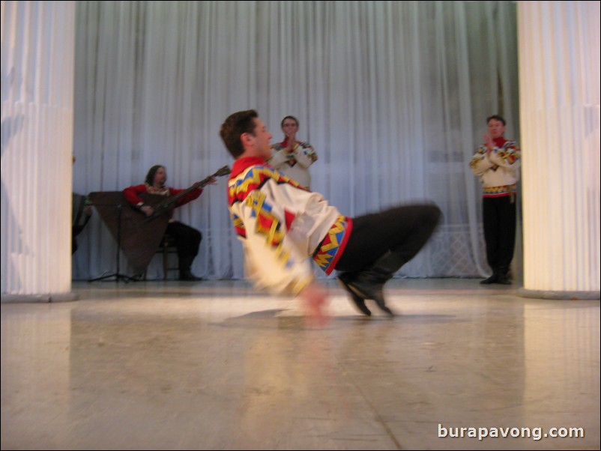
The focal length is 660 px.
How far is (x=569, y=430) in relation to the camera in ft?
3.63

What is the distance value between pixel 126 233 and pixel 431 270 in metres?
2.77

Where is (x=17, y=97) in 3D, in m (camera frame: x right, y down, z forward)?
(-1.47, -0.67, 3.46)

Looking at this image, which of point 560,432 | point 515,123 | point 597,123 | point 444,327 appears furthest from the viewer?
point 515,123

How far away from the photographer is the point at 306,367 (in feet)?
5.41

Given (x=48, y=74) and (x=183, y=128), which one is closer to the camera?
(x=48, y=74)

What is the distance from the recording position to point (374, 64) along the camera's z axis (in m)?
6.28

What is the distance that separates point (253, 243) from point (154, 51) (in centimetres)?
457

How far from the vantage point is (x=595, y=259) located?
3328 millimetres

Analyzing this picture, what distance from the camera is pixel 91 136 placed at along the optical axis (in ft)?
20.5

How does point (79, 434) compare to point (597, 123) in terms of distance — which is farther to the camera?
point (597, 123)

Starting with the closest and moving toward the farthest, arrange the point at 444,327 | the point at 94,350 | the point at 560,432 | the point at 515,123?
the point at 560,432 → the point at 94,350 → the point at 444,327 → the point at 515,123

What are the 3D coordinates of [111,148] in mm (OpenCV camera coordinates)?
(-1781, -723, 6250)

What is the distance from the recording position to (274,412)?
4.00 feet

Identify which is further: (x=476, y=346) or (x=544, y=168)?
(x=544, y=168)

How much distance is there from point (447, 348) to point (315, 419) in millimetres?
807

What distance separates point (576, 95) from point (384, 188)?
2949 millimetres

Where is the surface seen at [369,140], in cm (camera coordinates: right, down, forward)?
(65, -80, 624)

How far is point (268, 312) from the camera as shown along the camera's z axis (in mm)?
3070

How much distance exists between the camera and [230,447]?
103 cm

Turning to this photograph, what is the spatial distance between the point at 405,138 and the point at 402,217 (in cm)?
372

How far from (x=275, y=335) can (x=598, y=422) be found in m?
1.27

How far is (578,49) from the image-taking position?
337 centimetres
